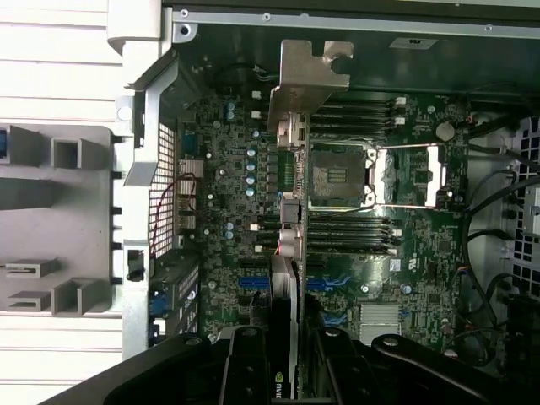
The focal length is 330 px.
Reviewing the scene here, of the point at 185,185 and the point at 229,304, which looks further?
the point at 229,304

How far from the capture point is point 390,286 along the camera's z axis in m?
0.358

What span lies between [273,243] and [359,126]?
5.98 inches

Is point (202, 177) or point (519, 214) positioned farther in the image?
point (519, 214)

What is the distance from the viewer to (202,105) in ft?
1.138

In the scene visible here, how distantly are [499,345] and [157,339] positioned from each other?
1.090 ft

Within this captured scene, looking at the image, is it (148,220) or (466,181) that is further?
(466,181)

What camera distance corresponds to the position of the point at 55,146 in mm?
320

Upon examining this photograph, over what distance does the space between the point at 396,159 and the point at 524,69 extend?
0.416 ft

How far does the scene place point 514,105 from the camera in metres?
0.357

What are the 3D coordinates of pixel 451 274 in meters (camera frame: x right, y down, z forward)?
(0.199, 0.074, 0.359)

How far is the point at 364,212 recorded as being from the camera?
1.156 ft

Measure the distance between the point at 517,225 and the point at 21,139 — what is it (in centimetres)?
53.3

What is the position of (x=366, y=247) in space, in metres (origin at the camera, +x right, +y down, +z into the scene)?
(0.103, 0.044, 0.352)

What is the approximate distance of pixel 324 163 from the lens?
13.76 inches

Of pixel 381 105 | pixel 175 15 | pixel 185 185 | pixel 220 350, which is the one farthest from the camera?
pixel 381 105

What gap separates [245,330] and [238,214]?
0.248m

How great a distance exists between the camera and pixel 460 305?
1.184 feet

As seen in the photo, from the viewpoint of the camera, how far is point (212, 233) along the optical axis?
1.154ft

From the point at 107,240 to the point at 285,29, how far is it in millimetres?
287

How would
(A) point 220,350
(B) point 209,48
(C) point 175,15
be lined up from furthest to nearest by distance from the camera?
(B) point 209,48, (C) point 175,15, (A) point 220,350

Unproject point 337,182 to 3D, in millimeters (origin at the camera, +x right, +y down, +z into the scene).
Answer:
(71, -25, 350)

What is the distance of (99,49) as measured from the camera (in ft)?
1.184
